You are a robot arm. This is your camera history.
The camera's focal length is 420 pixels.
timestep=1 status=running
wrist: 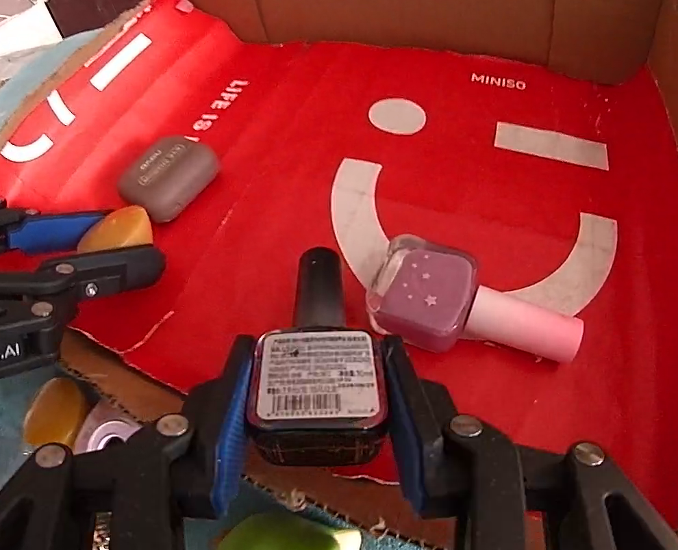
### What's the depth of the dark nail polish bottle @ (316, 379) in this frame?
102 mm

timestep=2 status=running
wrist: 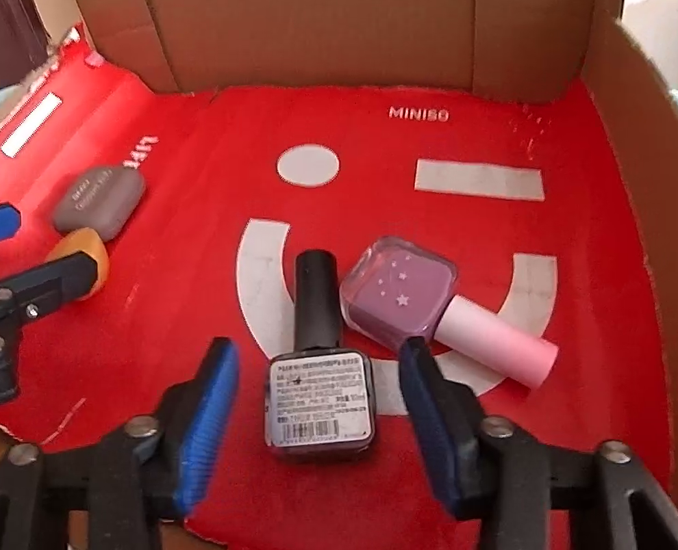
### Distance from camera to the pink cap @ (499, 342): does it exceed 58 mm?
yes

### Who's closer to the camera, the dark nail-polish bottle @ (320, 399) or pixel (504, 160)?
the dark nail-polish bottle @ (320, 399)

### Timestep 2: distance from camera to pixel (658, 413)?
100 mm

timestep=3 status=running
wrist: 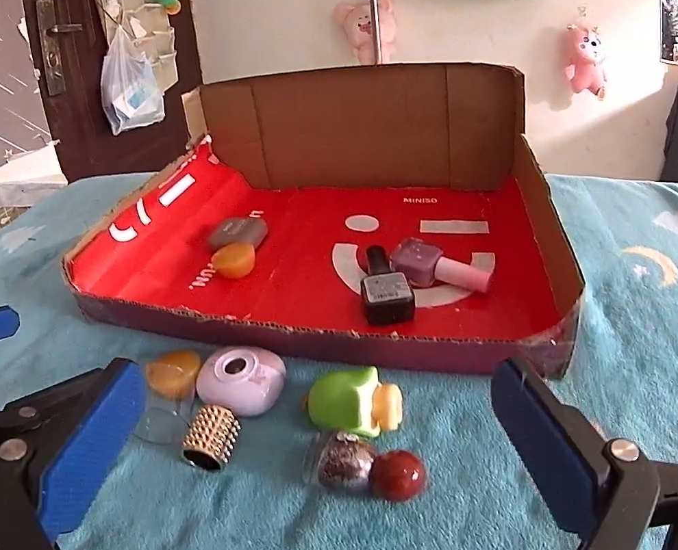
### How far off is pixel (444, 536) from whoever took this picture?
164 mm

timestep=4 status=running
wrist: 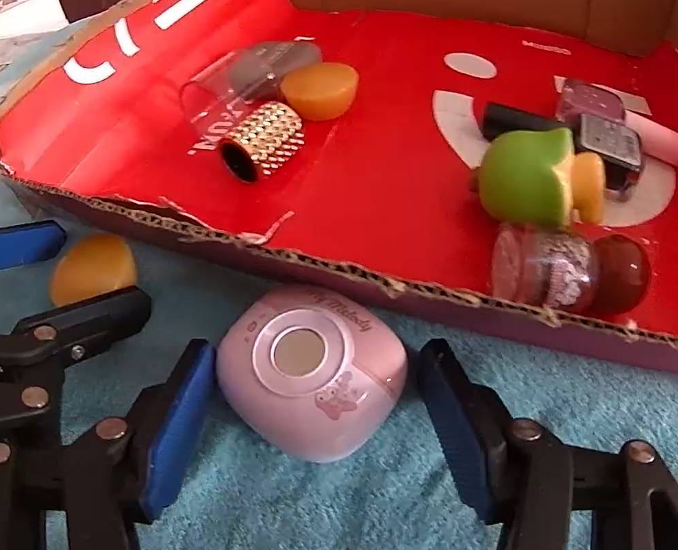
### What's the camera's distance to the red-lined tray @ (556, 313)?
86 mm

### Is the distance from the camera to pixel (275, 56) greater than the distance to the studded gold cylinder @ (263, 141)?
yes

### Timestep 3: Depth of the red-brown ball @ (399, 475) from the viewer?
176 mm

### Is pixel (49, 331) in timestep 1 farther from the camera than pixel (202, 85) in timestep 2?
no

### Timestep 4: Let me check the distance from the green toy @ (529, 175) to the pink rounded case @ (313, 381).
93 mm

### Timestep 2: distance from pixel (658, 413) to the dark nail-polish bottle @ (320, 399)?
110 mm

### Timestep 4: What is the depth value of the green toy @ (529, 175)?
125 mm

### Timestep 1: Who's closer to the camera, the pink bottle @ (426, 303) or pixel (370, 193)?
the pink bottle @ (426, 303)

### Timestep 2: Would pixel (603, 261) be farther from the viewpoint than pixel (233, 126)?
no

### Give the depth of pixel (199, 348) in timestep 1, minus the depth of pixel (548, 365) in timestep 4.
39 mm

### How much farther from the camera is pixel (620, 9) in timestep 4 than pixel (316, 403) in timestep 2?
83 mm

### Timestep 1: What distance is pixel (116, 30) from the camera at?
229 mm

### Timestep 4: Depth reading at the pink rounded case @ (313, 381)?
101 mm

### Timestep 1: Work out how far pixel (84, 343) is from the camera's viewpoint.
142 mm

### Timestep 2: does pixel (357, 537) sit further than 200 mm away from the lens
no

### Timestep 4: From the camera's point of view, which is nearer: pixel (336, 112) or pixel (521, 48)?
pixel (336, 112)

